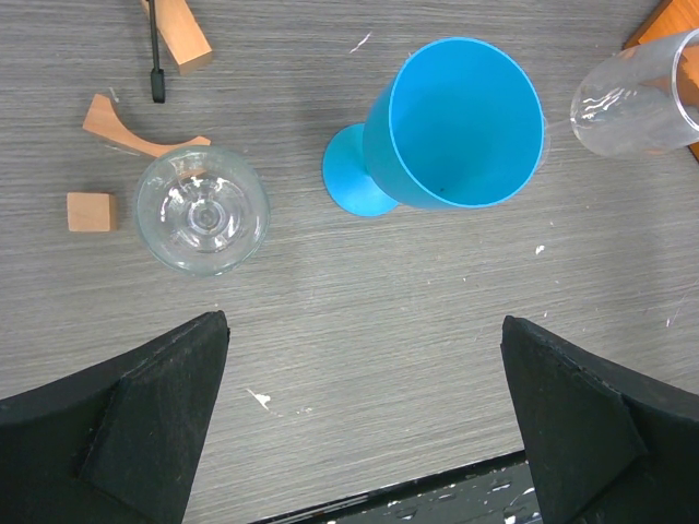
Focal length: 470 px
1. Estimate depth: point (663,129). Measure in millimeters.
~260 millimeters
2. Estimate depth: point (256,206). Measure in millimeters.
~268 millimeters
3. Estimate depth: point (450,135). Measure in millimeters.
~301 millimeters
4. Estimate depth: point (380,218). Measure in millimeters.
~391 millimeters
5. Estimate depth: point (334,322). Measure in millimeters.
~386 millimeters
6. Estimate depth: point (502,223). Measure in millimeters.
~421 millimeters
